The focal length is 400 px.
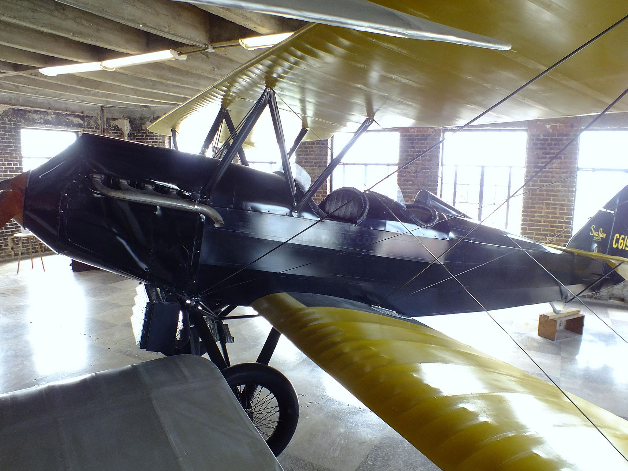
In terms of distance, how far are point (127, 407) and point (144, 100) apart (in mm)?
7183

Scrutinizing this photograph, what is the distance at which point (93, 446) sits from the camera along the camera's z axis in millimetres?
1143

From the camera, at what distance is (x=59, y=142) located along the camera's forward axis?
8.99 metres

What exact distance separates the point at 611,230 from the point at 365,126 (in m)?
3.27

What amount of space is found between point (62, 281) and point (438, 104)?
6226 mm

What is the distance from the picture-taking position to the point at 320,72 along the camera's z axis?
2.19 metres

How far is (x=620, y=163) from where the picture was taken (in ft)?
19.4

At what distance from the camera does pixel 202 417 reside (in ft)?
4.30

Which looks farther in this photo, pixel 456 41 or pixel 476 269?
pixel 476 269

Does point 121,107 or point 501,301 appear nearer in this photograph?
point 501,301

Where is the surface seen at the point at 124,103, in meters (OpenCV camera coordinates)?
(-3.63, -2.53, 7.86)

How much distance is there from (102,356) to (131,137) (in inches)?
279

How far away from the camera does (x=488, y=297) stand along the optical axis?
344cm

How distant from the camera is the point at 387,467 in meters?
2.29

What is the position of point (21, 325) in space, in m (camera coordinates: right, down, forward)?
(-3.12, 0.97, 4.38)

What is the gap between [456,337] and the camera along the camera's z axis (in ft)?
14.4

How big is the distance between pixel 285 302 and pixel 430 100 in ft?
5.22

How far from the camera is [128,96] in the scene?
6936 millimetres

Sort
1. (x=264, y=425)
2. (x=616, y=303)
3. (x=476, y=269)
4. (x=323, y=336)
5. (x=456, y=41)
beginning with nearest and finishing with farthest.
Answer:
(x=456, y=41) → (x=323, y=336) → (x=264, y=425) → (x=476, y=269) → (x=616, y=303)

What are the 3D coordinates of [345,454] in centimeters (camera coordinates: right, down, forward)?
(19, 131, 239)

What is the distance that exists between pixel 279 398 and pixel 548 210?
5.79m

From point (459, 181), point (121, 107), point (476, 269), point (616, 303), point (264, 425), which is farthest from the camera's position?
point (121, 107)

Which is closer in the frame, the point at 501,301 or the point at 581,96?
the point at 581,96
